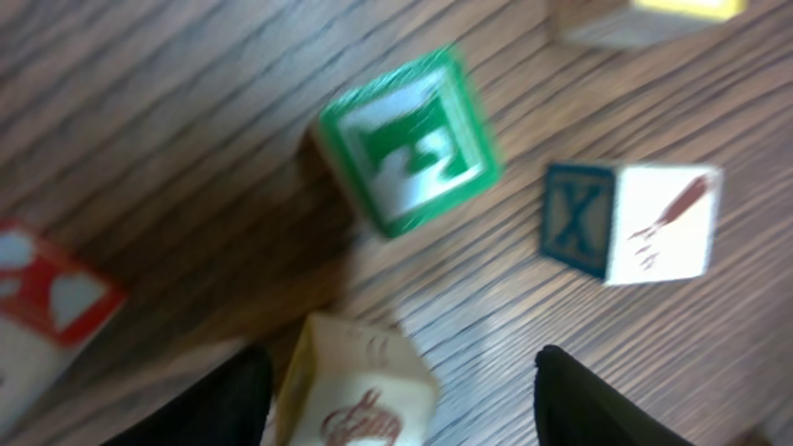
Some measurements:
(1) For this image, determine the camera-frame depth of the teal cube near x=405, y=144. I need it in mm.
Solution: 78 millimeters.
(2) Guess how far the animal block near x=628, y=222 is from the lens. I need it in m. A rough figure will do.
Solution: 0.10 meters.
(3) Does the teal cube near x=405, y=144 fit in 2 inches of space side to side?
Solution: Yes.
